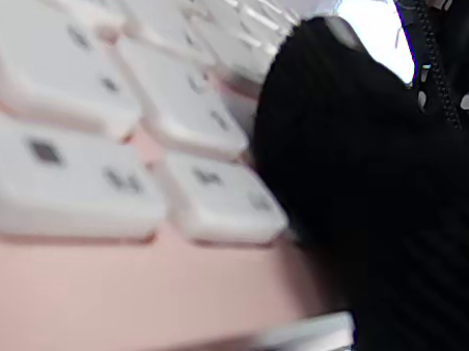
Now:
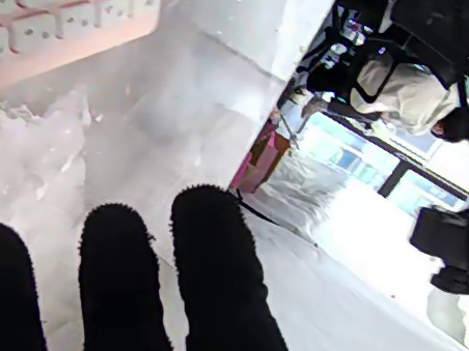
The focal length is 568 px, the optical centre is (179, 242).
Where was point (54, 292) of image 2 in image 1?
out of view
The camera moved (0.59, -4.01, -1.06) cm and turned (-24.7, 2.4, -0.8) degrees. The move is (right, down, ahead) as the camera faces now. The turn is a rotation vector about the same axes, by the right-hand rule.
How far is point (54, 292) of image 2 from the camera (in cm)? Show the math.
Same point in image 1: out of view, so can't triangulate
Depth by eye: about 36.4 cm
